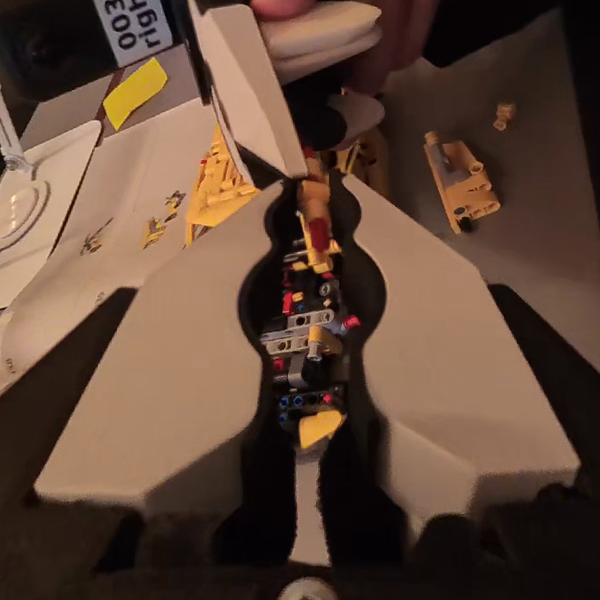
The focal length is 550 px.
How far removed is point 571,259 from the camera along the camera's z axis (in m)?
0.248

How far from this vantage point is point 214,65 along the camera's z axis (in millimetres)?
162

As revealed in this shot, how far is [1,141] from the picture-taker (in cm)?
58.4

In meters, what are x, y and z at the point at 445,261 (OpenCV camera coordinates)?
(0.027, -0.008, 0.100)

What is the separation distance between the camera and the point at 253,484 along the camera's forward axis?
0.251 ft

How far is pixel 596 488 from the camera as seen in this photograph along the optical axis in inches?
2.61

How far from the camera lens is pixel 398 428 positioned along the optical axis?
0.240ft

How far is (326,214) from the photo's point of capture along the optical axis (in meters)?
0.135

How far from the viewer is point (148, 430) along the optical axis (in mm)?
74

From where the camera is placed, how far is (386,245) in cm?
10.5
